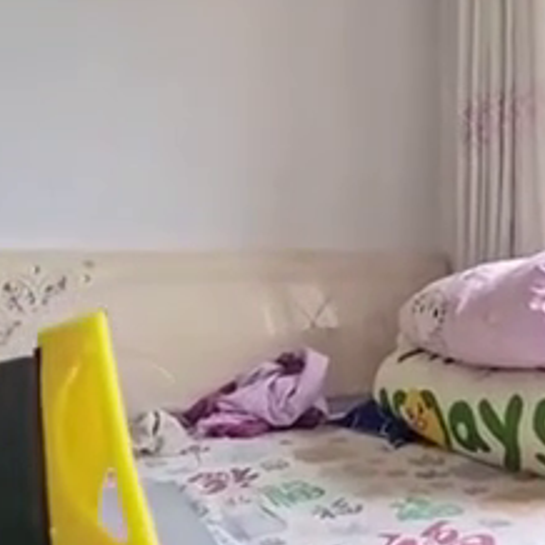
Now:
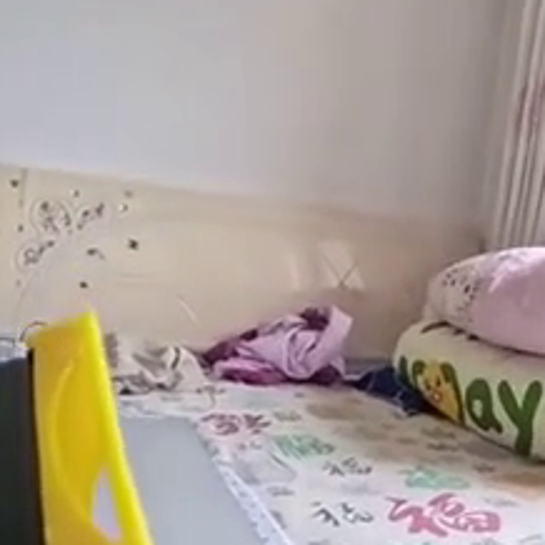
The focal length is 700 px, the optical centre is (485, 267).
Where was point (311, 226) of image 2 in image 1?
[277, 270]
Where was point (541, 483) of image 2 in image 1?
[533, 497]
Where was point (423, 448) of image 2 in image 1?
[413, 478]
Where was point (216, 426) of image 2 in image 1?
[203, 485]
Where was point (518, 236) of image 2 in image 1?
[482, 253]
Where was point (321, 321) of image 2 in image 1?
[297, 364]
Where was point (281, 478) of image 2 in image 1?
[272, 529]
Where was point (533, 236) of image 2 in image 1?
[497, 251]
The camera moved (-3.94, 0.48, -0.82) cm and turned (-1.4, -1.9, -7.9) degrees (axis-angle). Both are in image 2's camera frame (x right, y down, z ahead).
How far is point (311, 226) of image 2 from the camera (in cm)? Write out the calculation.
Same point in image 1: (277, 270)
Lens distortion: too large to triangulate
Depth by eye ≈ 277.9 cm
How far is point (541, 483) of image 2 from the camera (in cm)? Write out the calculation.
Same point in image 1: (533, 497)
Lens distortion: too large to triangulate
Depth by eye ≈ 166.2 cm
